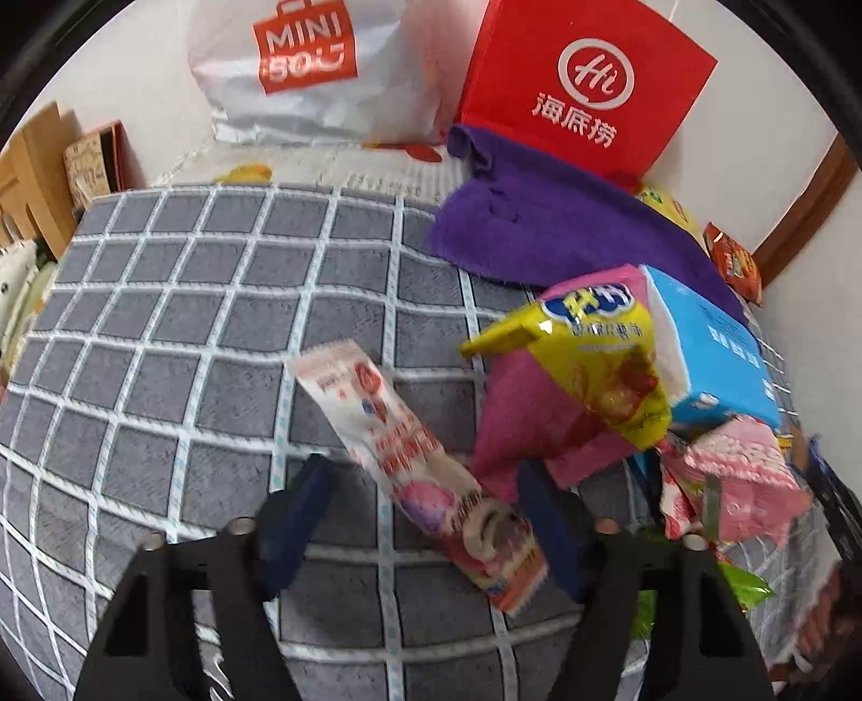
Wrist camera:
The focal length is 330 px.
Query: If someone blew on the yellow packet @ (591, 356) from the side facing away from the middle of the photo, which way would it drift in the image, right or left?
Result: Left
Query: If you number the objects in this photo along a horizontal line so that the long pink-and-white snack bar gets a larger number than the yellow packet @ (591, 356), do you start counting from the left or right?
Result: Right
